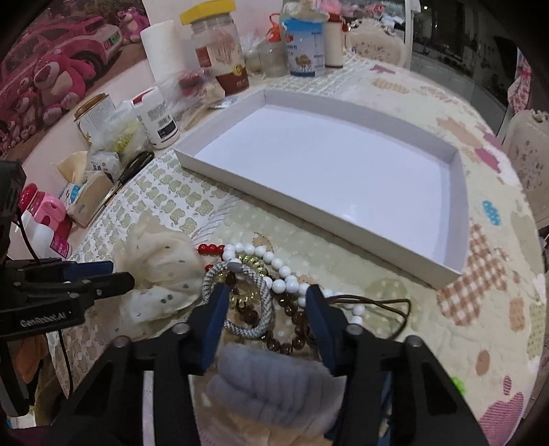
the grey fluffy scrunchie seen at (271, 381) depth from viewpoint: 9.1 cm
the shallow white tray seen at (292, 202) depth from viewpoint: 17.0 cm
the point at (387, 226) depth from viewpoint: 16.9 cm
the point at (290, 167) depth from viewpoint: 22.6 cm
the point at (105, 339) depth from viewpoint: 14.9 cm
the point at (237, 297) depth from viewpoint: 14.9 cm
